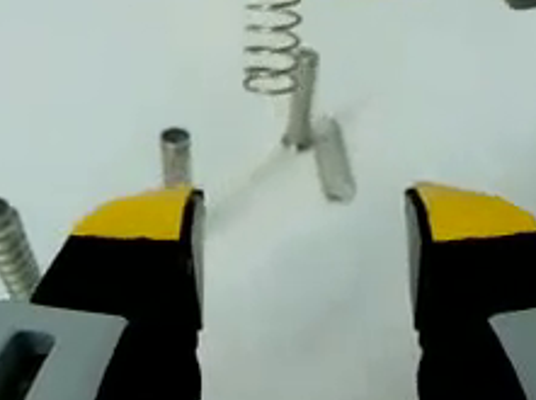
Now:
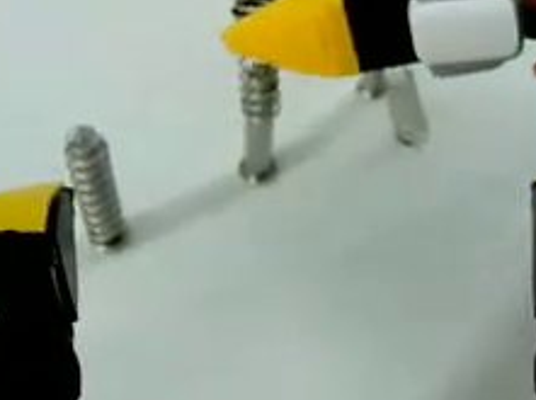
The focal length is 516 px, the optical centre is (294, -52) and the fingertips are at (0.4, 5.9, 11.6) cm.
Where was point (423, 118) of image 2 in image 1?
[350, 173]
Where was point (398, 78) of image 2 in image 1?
[325, 131]
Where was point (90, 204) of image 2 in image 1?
[13, 273]
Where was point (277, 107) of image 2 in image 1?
[189, 174]
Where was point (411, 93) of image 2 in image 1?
[337, 146]
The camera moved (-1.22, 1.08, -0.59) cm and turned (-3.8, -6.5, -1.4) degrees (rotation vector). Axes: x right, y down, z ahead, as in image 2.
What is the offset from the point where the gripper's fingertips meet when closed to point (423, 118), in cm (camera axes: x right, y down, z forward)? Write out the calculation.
Same point in image 1: (350, 173)
Lens distortion: too large to triangulate
Estimated depth: about 24.7 cm
Right of the camera: about 6.6 cm
Down from the camera: about 8.7 cm
From the fingertips = (right, down, depth) - fingertips = (6.6, 8.7, 24.7) - (0.4, 5.9, 11.6) = (6.2, 2.8, 13.1) cm
Between the fingers? no
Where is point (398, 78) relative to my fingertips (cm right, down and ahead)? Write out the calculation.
Same point in image 1: (325, 131)
Lens distortion: too large to triangulate
Estimated depth: about 27.8 cm
Right of the camera: about 5.8 cm
Down from the camera: about 7.3 cm
From the fingertips = (right, down, depth) - fingertips = (5.8, 7.3, 27.8) - (0.4, 5.9, 11.6) = (5.4, 1.4, 16.2) cm
Between the fingers? no
